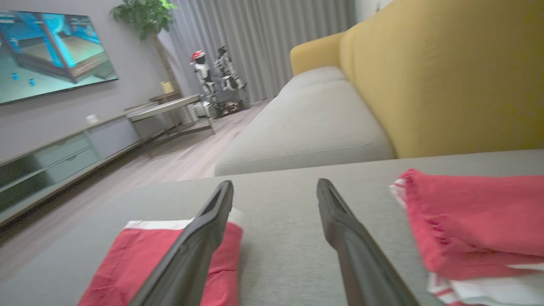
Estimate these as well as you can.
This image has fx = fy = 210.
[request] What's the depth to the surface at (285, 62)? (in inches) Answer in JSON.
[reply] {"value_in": 136.1}
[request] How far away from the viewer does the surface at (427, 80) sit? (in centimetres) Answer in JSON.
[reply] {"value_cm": 41.5}
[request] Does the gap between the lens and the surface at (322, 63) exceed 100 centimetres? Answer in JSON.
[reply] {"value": true}
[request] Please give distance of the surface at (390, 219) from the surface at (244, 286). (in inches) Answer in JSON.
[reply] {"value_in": 7.4}
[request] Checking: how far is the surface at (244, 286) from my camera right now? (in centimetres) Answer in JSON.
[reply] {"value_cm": 22.5}
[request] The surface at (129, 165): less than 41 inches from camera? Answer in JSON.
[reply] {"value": false}
